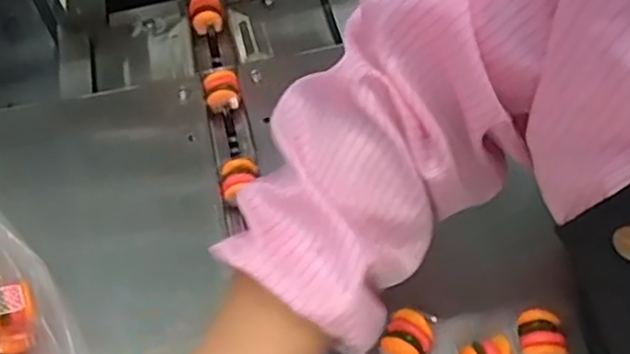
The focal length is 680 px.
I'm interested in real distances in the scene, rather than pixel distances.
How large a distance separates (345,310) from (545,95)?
0.132 meters

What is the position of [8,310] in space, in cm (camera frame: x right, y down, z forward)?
(-18.8, 8.2, 42.2)

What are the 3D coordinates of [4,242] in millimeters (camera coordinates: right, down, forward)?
(-205, 43, 455)

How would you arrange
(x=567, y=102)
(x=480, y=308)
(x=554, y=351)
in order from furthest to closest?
(x=480, y=308), (x=554, y=351), (x=567, y=102)

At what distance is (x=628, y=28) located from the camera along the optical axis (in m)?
0.232

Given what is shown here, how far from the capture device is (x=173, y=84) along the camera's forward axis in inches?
23.84

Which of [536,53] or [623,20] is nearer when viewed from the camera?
[623,20]

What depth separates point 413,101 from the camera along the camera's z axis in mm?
334

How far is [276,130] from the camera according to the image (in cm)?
38.9

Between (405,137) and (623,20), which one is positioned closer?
(623,20)

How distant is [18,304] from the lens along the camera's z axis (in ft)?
1.396

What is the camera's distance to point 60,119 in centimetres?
64.7

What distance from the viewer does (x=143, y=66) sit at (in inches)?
26.02

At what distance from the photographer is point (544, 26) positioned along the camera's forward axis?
28.9 cm

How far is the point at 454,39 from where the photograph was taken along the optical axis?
310mm

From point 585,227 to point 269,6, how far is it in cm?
48.0

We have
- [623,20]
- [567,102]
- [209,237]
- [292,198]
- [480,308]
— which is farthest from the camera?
[209,237]

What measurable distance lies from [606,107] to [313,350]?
0.566ft

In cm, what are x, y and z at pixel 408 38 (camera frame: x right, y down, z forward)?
(4.4, -6.5, 32.1)

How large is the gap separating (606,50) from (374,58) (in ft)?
0.393

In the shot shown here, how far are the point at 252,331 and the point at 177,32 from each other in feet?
1.291

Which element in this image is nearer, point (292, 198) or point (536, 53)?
point (536, 53)

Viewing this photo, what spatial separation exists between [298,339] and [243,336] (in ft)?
0.090
